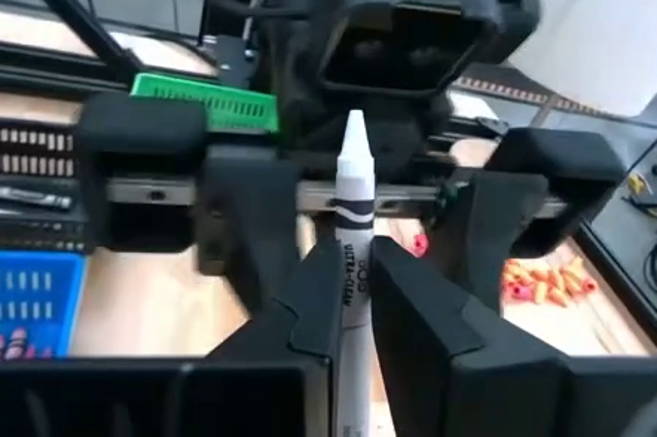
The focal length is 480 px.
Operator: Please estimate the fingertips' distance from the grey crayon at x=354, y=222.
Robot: Distance is 0.4 inches.
